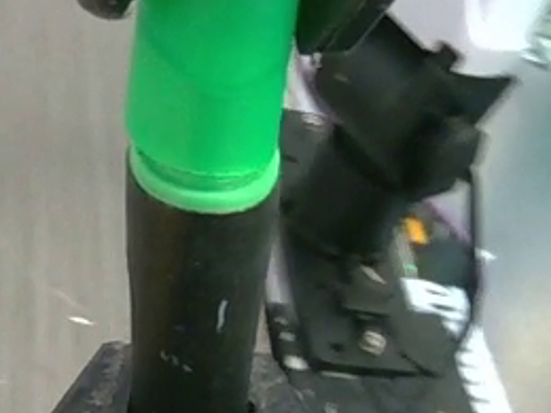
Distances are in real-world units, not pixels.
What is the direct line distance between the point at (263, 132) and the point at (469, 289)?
0.482 meters

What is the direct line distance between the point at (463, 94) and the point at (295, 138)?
0.164 meters

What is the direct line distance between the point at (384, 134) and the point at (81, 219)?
0.162 meters

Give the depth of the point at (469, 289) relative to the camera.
0.555 meters

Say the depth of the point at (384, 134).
0.436 meters

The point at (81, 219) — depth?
0.475 meters

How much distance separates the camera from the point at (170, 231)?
0.093 meters

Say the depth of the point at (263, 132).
0.091 meters

